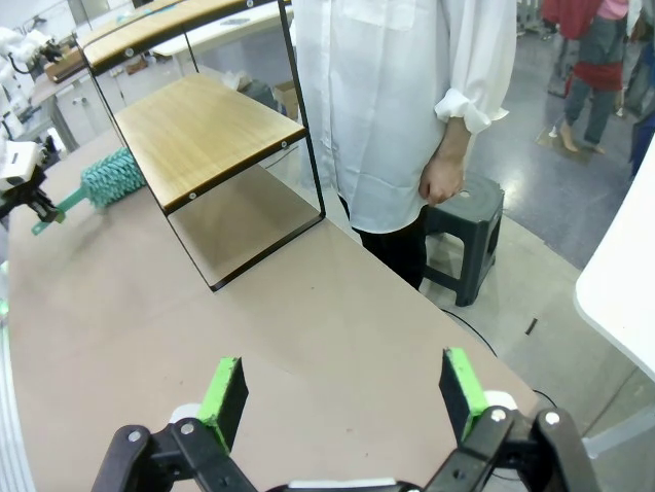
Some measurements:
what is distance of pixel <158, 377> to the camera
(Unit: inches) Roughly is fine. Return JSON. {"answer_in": 17}
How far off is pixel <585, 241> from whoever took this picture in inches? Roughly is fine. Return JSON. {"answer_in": 56}
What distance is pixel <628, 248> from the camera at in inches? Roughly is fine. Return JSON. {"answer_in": 18}
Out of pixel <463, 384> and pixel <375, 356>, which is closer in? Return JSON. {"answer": "pixel <463, 384>"}
